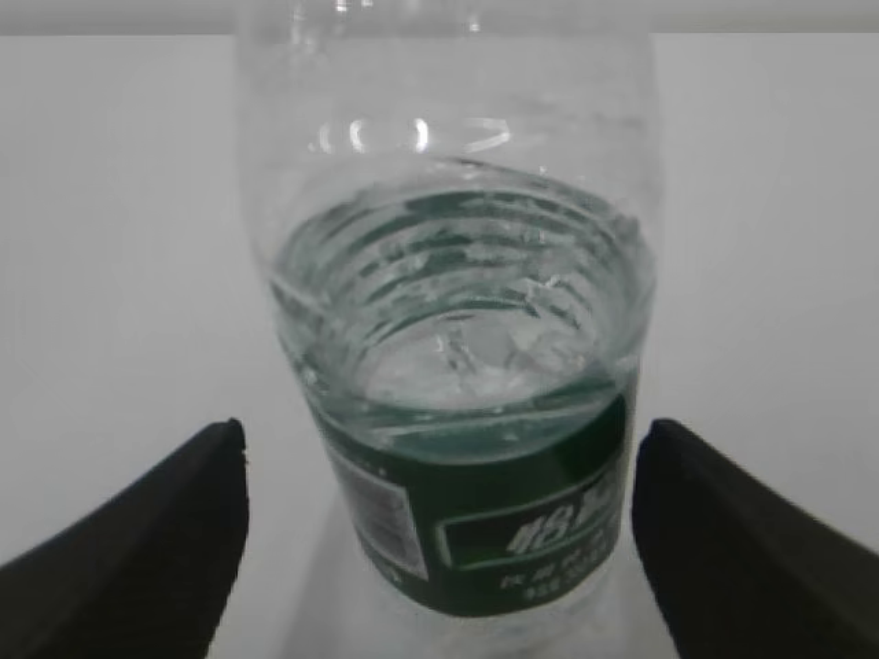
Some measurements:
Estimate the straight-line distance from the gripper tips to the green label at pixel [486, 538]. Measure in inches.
0.9
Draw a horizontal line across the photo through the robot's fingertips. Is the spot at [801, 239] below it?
no
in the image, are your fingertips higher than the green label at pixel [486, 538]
yes
